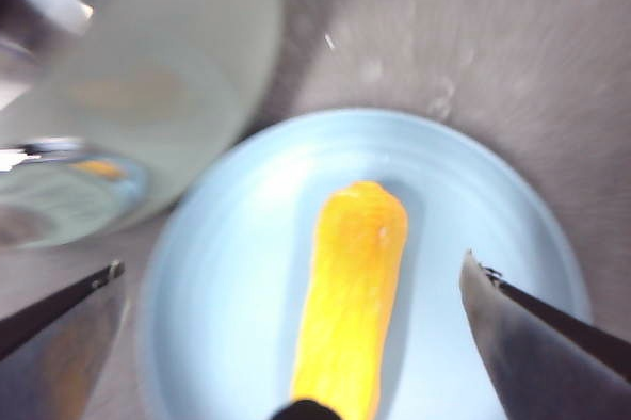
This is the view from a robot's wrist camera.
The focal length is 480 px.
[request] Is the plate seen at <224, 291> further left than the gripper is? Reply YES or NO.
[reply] YES
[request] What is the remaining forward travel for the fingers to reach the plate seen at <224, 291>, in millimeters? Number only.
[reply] 105
